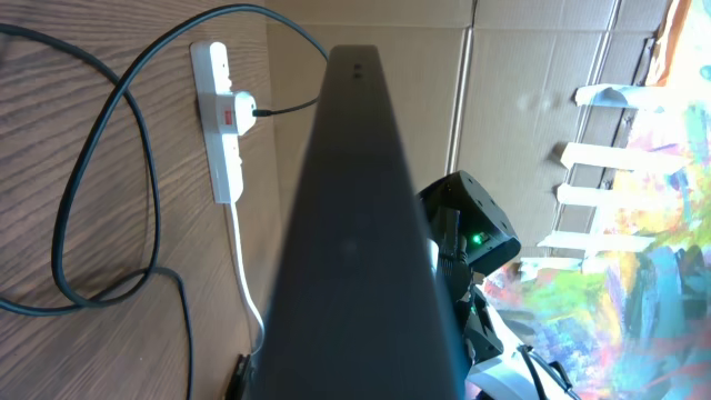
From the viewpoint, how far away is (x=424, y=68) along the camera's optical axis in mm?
825

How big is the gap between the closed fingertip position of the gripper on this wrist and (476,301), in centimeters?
23.9

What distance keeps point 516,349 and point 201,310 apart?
363mm

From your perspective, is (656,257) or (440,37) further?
(656,257)

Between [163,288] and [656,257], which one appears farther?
[656,257]

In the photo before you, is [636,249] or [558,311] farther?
[558,311]

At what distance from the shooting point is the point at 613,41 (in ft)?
2.660

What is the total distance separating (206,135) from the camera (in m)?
0.453

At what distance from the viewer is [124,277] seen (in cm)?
29.9

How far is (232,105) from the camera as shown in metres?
0.429

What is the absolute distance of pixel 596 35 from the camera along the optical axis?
803 mm

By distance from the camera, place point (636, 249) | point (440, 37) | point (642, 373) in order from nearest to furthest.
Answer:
point (440, 37) → point (636, 249) → point (642, 373)

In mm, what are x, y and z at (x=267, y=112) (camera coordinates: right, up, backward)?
(-120, 118, -486)

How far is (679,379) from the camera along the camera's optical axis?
1230 millimetres

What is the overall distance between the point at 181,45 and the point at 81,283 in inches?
10.69

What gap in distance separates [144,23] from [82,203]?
179mm

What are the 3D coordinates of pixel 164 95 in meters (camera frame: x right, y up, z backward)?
(-0.193, 0.106, -0.361)

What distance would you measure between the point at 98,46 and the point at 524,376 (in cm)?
45.7

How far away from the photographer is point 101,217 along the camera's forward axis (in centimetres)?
27.1

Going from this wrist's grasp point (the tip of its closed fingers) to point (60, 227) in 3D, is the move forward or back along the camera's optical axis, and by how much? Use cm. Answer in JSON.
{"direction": "forward", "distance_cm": 8.2}

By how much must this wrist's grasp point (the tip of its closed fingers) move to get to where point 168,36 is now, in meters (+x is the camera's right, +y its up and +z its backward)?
(-0.103, 0.124, -0.102)

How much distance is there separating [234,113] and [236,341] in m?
0.370

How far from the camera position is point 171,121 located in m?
0.374

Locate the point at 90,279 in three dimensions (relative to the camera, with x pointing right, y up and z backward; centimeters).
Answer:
(-19.3, -5.7, -26.0)

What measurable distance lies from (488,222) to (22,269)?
0.917 feet

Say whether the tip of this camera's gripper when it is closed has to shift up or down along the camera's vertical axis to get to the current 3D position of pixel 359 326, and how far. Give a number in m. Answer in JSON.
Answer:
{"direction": "up", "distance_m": 0.019}

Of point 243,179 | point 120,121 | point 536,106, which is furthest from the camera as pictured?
point 536,106
